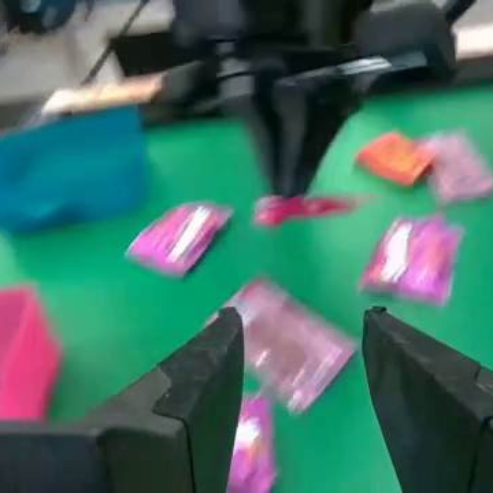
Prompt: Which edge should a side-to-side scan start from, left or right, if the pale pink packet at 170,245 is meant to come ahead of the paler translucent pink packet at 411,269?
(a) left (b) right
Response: (a) left

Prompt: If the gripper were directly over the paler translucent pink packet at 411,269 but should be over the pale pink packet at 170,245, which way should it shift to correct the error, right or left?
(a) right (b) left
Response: (b) left

